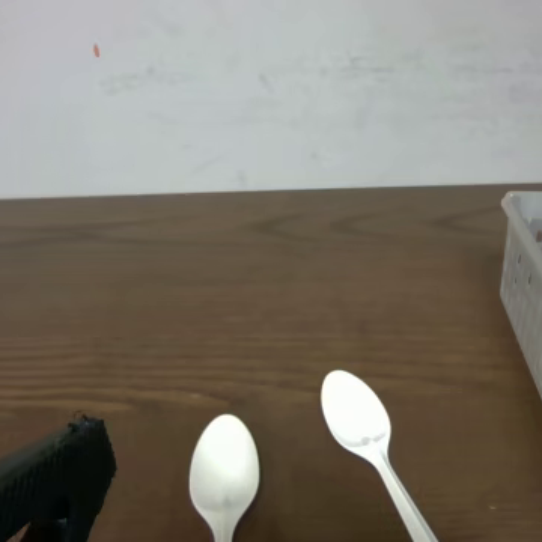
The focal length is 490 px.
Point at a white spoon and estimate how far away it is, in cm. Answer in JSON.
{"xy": [225, 468], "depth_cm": 27.0}
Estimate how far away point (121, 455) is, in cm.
28.7
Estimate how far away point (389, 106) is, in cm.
56.6
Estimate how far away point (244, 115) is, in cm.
56.4
